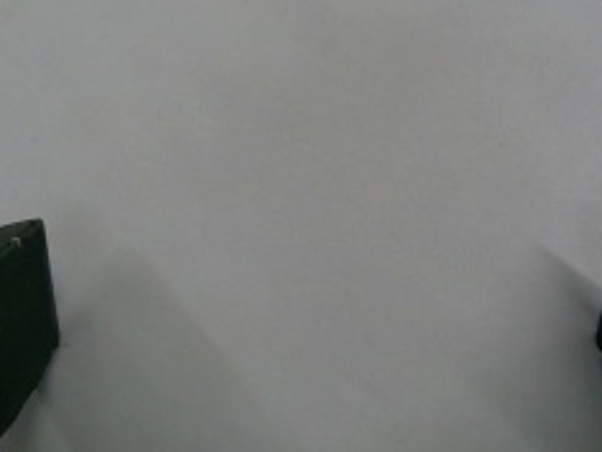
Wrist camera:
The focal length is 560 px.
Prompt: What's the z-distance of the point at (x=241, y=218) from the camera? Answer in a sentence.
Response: The camera is separated from the point at (x=241, y=218) by 4.1 in.

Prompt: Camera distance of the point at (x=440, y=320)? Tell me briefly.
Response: The point at (x=440, y=320) is at a depth of 3.9 in.

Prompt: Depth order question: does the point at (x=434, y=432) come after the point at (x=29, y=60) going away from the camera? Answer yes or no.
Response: no

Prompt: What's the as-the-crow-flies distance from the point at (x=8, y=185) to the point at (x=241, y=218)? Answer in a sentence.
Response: Going straight from the point at (x=8, y=185) to the point at (x=241, y=218) covers 1.8 in.

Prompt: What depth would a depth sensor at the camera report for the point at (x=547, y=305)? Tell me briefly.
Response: The depth at the point at (x=547, y=305) is 4.0 in.

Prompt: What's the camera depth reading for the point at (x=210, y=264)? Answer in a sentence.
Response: The point at (x=210, y=264) has a depth from the camera of 4.0 in.

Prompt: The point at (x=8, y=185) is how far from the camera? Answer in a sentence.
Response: The camera sees the point at (x=8, y=185) at a depth of 4.2 in.

